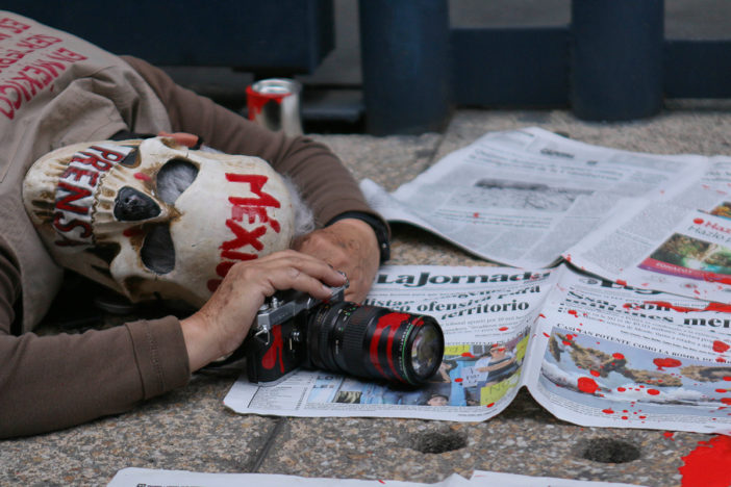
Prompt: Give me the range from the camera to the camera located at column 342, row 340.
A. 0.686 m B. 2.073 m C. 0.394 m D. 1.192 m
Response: D.

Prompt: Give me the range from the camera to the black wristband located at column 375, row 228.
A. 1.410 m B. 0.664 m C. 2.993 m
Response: A.

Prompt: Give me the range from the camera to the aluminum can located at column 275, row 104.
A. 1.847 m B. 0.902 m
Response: A.

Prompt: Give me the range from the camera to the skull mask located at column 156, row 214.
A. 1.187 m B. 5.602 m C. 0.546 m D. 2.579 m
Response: A.

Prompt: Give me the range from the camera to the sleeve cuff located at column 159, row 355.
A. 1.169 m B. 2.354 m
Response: A.

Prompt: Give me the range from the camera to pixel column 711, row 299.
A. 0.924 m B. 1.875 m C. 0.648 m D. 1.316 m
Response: D.

